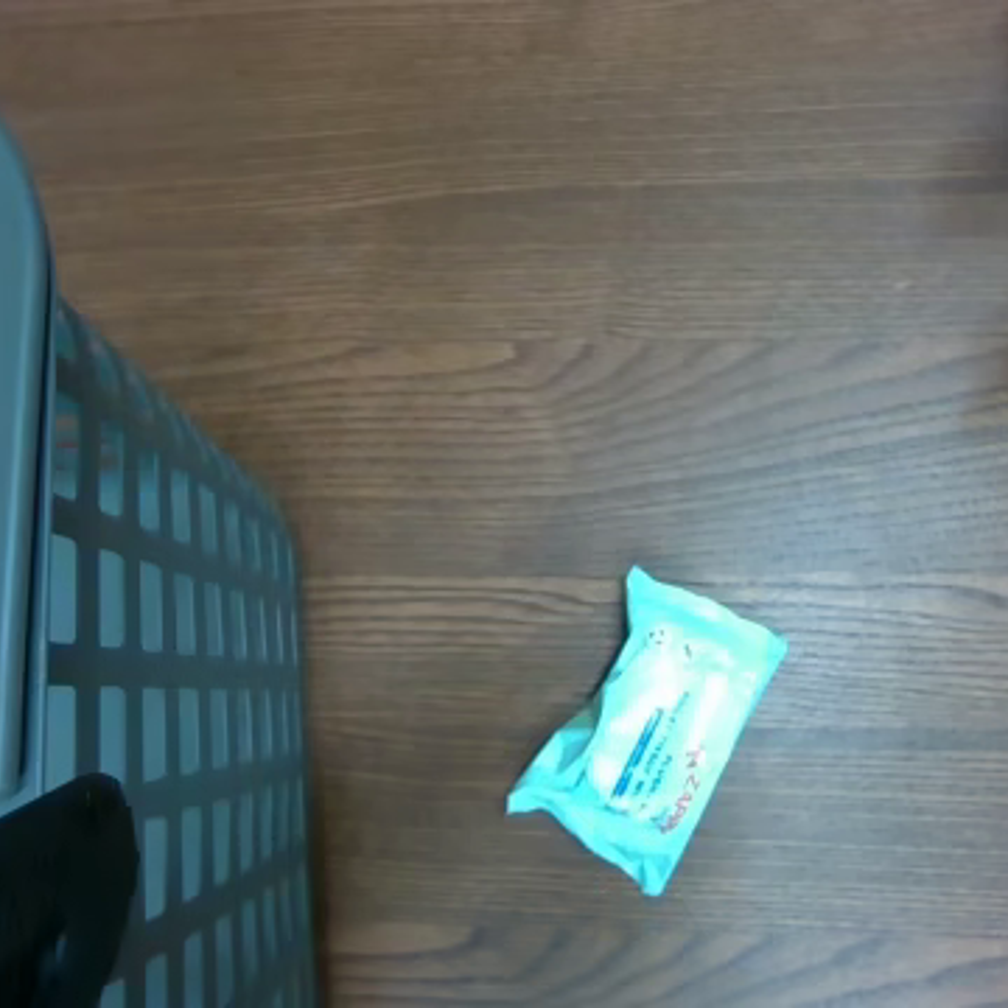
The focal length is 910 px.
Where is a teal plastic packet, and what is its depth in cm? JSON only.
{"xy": [623, 774], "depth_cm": 39.8}
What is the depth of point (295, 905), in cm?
36.9
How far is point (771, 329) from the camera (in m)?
0.47
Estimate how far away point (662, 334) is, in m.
0.47
